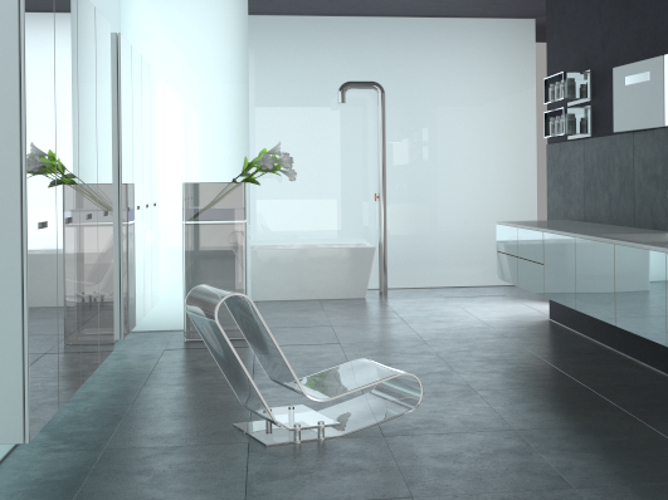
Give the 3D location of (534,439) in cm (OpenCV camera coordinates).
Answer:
(114, 108, 634)

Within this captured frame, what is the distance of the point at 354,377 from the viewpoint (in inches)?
268

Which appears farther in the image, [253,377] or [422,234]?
[422,234]

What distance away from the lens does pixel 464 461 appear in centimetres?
588

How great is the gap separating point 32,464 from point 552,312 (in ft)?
21.9

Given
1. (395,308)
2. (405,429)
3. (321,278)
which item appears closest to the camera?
(405,429)

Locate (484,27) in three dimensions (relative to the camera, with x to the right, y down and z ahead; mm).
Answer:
(2106, -3123, 15349)

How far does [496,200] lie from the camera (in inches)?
610

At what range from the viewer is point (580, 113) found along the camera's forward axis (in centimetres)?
1000

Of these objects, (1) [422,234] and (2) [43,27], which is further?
(1) [422,234]

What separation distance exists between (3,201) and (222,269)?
19.0ft

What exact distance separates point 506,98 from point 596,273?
8.30 m

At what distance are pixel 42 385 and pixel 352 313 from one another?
7.55 m

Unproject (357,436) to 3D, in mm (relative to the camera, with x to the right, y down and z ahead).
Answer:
(145, 1078, 6547)

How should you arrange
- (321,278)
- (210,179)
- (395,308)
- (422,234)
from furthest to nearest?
(422,234) > (321,278) > (395,308) > (210,179)

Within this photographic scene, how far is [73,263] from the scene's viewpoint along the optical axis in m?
6.14

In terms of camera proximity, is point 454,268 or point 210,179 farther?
point 454,268

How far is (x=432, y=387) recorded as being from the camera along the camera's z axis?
8011 millimetres

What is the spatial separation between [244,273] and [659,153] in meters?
4.25

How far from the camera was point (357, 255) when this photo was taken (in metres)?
14.2

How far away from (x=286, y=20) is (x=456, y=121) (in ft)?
8.89

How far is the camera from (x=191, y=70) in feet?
37.3

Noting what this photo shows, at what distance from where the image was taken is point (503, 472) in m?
5.63
